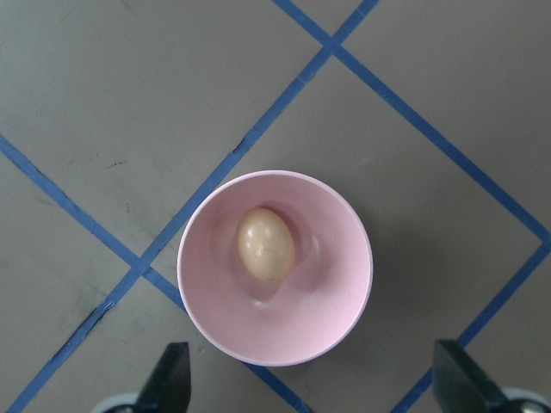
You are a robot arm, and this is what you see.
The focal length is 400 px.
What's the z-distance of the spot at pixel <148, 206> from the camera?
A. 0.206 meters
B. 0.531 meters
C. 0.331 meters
C
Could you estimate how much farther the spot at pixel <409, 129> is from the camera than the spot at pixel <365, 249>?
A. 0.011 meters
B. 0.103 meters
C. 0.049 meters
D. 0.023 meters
C
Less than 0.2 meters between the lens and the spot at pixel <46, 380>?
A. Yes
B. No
B
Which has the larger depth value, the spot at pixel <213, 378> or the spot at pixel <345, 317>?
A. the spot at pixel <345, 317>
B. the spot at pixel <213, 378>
B
